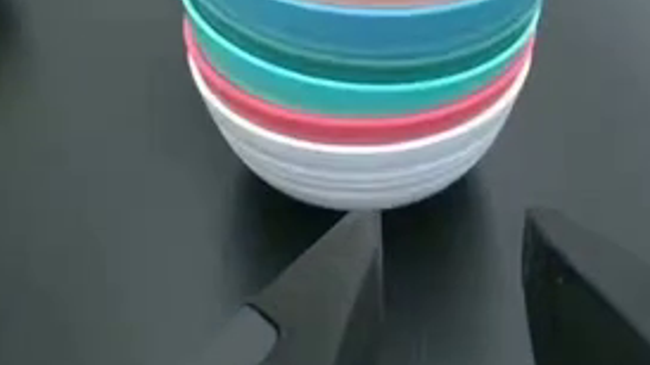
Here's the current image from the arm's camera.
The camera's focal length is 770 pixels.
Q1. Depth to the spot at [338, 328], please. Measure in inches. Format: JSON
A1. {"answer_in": 2.7}

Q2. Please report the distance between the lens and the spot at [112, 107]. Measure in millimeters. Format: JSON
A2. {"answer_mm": 437}

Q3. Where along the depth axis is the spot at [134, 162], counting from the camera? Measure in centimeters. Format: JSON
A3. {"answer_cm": 40.6}

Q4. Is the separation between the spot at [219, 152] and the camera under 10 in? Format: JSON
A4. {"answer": false}

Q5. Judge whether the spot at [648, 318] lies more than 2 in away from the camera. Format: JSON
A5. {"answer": true}

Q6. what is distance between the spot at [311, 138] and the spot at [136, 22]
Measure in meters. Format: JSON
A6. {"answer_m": 0.253}

